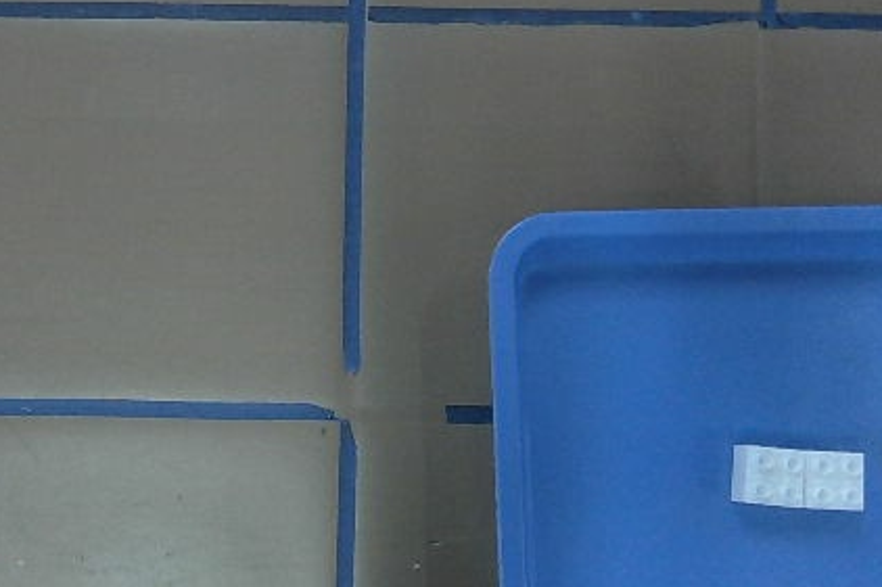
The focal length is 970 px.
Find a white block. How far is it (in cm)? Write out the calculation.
Location: (770, 475)
Opposite edges: (732, 474), (861, 482)
Apparent size = sqrt((861 - 732)^2 + (482 - 474)^2) = 129 px
True size: about 7.0 cm
Depth = focal length * true size / apparent size = 970 * 7.0 / 129 = 52.6 cm
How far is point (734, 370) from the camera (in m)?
0.556
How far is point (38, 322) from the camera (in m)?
0.570
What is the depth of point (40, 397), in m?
0.566
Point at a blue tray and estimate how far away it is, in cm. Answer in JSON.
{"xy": [663, 339], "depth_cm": 55.8}
